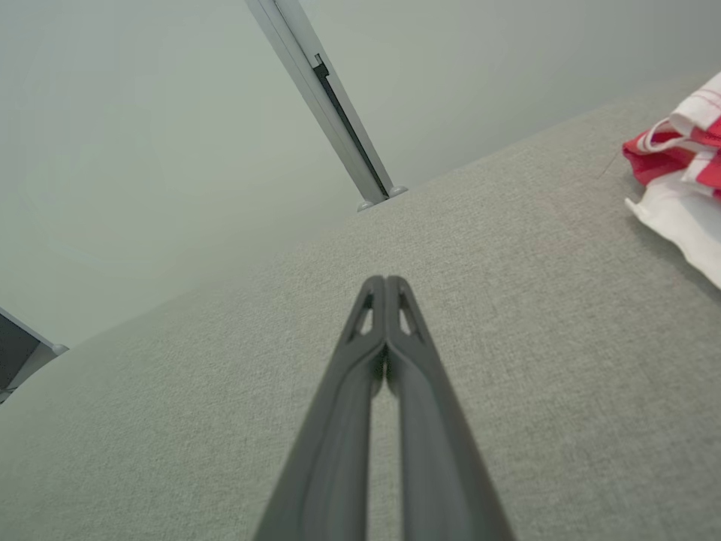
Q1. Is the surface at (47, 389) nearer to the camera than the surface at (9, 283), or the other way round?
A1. The surface at (47, 389).

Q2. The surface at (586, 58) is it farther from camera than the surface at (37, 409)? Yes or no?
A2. Yes.

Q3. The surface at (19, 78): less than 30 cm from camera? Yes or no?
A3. No.

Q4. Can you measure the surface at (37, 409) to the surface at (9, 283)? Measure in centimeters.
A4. 63.1 cm.

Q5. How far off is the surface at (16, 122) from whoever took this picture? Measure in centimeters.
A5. 65.6 cm.

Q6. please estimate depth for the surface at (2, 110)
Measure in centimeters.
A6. 64.3 cm.

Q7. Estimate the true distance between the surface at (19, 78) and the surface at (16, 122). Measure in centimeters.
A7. 8.3 cm.

